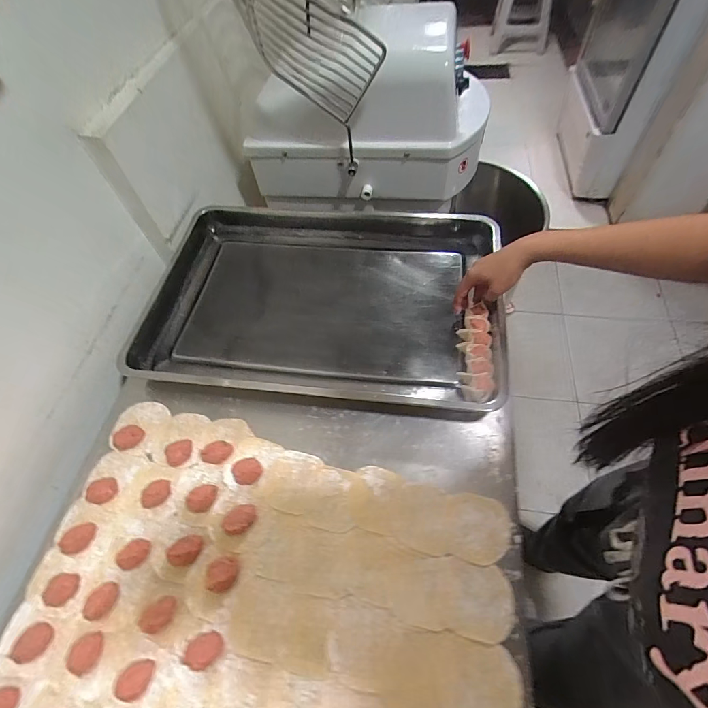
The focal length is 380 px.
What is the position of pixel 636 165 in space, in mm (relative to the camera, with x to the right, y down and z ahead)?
(1027, -686, 1390)

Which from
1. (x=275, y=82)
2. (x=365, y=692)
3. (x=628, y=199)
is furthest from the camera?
(x=628, y=199)

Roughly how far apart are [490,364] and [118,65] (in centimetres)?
82.7

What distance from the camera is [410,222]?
71.5 centimetres

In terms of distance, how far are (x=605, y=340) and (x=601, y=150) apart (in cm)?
69.6

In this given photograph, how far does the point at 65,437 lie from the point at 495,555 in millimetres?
617

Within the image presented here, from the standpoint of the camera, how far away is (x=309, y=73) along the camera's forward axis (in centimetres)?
66.3

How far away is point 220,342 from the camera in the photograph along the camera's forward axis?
641 mm

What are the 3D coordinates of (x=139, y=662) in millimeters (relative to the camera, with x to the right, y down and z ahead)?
(-236, 338, 421)

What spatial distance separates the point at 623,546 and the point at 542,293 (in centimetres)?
126.2

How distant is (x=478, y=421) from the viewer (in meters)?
0.539

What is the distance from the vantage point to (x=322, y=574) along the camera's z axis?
452 millimetres

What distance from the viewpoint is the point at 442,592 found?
0.434 m

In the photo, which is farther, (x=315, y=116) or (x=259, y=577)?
(x=315, y=116)

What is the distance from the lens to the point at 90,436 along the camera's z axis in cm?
59.4

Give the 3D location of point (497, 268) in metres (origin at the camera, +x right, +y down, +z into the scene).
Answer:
(0.191, -0.114, 0.510)

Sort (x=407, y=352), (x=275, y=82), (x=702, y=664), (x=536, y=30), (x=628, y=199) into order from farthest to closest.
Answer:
(x=536, y=30) → (x=628, y=199) → (x=275, y=82) → (x=407, y=352) → (x=702, y=664)

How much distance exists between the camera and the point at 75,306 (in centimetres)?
59.3

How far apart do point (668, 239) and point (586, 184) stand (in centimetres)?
135.8

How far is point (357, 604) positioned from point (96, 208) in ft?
2.247

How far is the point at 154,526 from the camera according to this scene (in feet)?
1.631

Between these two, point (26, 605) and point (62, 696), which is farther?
point (26, 605)

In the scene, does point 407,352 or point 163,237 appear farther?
point 163,237
